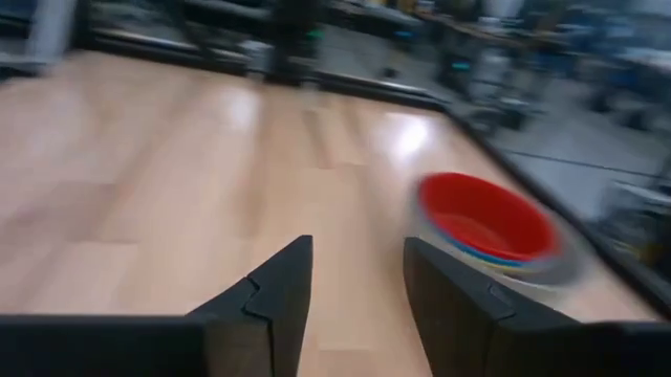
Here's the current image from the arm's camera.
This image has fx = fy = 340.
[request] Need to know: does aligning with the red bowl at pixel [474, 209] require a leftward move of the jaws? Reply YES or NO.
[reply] NO
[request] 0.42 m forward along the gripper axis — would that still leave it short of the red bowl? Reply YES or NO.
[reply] NO
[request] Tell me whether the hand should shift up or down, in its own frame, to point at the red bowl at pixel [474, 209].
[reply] down
